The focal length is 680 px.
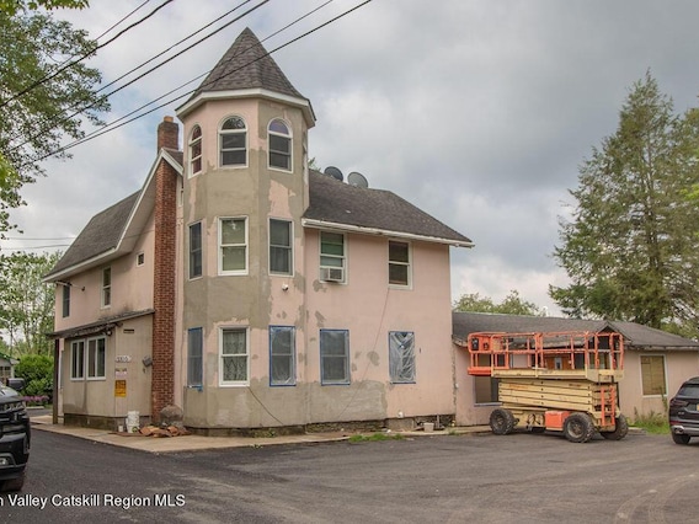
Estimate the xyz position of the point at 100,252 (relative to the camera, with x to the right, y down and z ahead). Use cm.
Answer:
(-851, -32, 2305)

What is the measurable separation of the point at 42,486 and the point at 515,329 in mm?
17873

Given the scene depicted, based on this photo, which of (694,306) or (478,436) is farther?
(694,306)

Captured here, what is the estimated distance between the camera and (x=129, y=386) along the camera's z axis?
1967 centimetres

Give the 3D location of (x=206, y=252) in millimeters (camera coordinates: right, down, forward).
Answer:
(-3984, -257, 18778)

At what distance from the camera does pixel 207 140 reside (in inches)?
755

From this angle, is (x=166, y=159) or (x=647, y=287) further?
(x=647, y=287)

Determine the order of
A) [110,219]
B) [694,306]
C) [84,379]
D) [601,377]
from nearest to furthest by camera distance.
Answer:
[601,377] → [84,379] → [110,219] → [694,306]

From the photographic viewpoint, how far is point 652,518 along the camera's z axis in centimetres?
887

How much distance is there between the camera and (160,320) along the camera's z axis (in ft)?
65.8

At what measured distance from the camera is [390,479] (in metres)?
11.7

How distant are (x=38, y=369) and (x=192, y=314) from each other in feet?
97.7

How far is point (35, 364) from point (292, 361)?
31826 millimetres

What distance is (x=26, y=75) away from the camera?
58.3 ft

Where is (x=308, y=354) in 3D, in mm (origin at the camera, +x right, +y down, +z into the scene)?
(-1177, 2644, 19283)

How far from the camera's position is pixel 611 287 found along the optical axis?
3615 cm

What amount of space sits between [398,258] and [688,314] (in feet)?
71.0

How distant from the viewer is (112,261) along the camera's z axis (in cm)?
2399

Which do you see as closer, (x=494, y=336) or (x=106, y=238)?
(x=494, y=336)

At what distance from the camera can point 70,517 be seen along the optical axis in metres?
8.46

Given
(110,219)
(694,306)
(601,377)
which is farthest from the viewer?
(694,306)

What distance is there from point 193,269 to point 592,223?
26.2m

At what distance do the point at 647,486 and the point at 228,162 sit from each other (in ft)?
43.1
